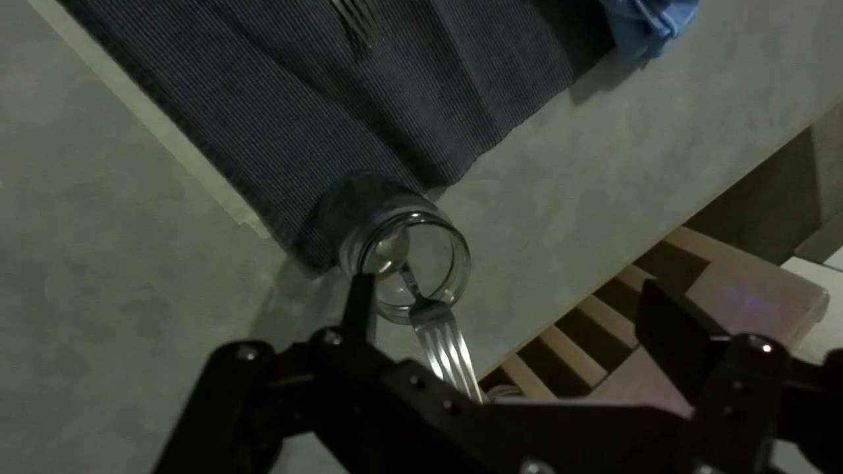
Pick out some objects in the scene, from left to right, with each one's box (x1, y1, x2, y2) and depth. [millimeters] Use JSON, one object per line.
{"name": "dark striped cloth placemat", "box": [59, 0, 612, 269], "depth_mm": 354}
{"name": "clear glass jar", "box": [319, 172, 471, 324], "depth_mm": 281}
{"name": "silver metal fork", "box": [399, 263, 484, 404], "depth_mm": 300}

